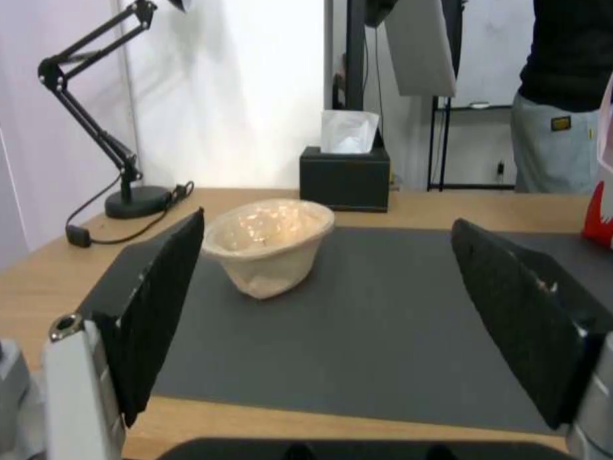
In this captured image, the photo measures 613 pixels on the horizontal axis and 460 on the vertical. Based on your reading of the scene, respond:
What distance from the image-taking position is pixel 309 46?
2.685 ft

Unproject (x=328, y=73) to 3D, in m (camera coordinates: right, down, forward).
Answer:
(0.060, -0.328, 0.898)

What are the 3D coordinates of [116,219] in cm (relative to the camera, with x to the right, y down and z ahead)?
(-43.5, -1.8, 72.8)

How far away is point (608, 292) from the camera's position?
0.467 m

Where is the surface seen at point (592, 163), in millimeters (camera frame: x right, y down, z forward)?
(889, -154, 1005)

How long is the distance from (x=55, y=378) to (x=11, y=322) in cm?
50.9

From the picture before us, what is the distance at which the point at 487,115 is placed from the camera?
8.896ft

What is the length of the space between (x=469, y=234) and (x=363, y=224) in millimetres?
566

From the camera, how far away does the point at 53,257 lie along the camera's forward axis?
57.3 cm

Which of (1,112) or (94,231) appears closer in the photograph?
(94,231)

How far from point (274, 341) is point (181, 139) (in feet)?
2.216

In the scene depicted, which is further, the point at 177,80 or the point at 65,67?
the point at 177,80

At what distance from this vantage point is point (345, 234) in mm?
640

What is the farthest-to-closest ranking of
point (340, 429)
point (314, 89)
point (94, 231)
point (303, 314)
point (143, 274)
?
point (314, 89) > point (94, 231) > point (303, 314) > point (340, 429) > point (143, 274)

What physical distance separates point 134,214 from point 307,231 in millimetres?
445

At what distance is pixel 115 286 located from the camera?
3.33 inches

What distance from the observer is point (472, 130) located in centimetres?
275.5

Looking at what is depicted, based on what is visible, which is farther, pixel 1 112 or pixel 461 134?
pixel 461 134

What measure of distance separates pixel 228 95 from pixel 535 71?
1.049 metres

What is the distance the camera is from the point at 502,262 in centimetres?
9.9

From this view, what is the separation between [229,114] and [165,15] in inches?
9.87

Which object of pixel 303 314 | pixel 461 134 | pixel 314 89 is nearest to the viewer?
pixel 303 314

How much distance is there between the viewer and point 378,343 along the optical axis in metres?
0.385
